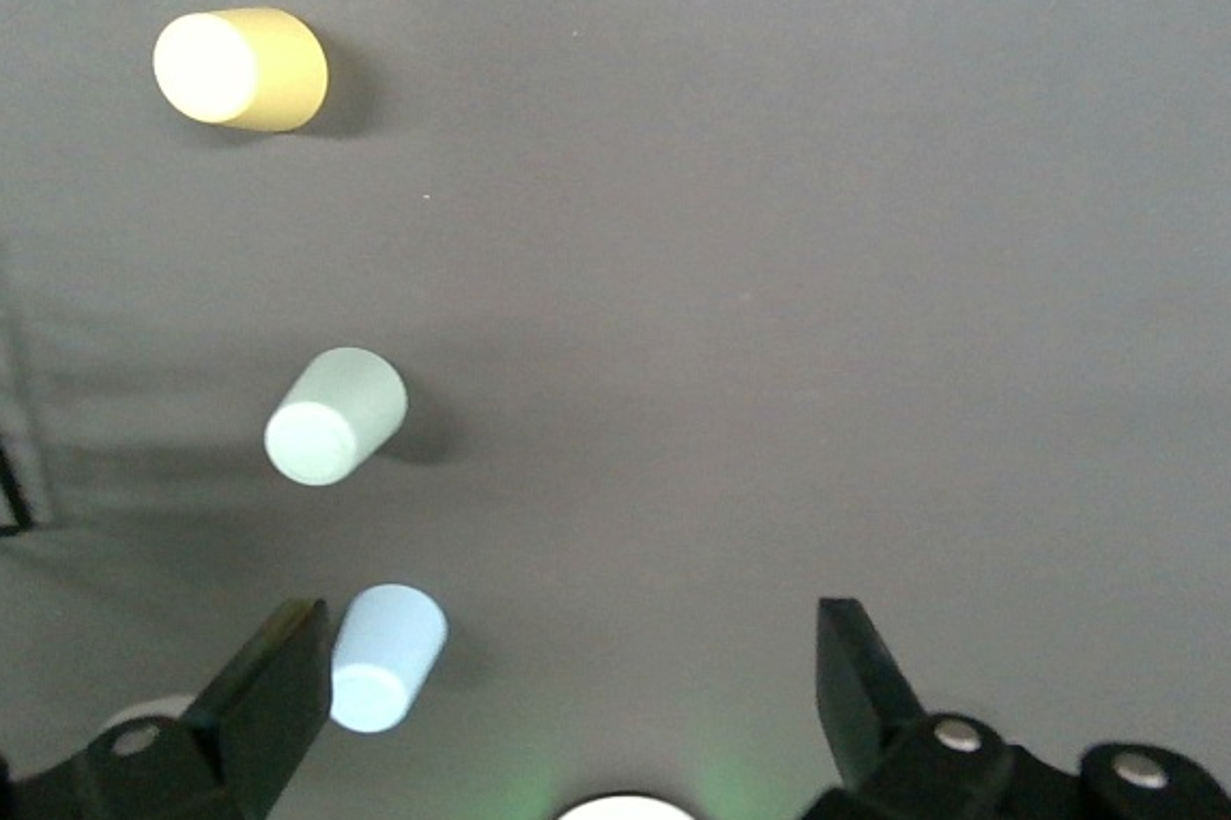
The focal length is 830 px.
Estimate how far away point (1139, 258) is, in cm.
55.5
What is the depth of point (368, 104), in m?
0.530
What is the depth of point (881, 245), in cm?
55.4
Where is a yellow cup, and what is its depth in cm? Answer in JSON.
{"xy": [245, 69], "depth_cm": 44.8}
